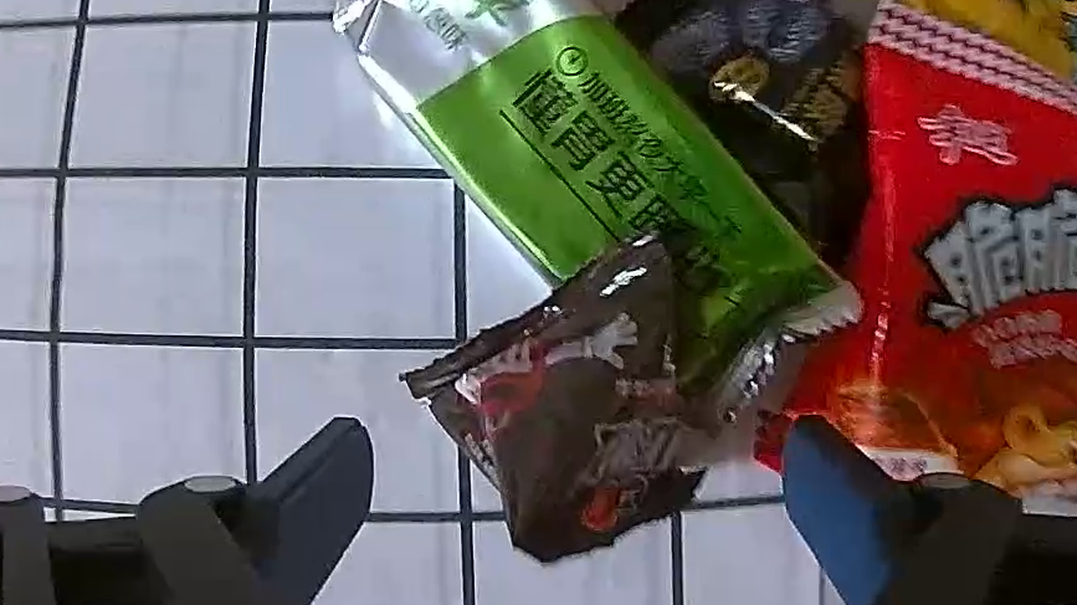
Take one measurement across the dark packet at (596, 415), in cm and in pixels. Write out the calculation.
Actual size ≈ 5.0 cm
Opposite edges: (532, 310), (658, 517)
Size in the image = sqrt((658 - 532)^2 + (517 - 310)^2) = 242 px
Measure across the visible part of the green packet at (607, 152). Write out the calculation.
Actual size ≈ 4.5 cm
Opposite edges: (512, 239), (674, 92)
Size in the image = sqrt((674 - 512)^2 + (239 - 92)^2) = 219 px
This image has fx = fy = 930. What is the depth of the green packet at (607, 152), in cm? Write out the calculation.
Distance from the camera = focal length * actual size / size in the image = 930 * 4.5 / 219 = 19.1 cm
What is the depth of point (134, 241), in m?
0.195
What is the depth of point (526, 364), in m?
0.175
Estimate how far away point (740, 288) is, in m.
0.189
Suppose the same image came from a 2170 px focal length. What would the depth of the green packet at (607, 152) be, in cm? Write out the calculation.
Distance from the camera = focal length * actual size / size in the image = 2170 * 4.5 / 219 = 44.6 cm
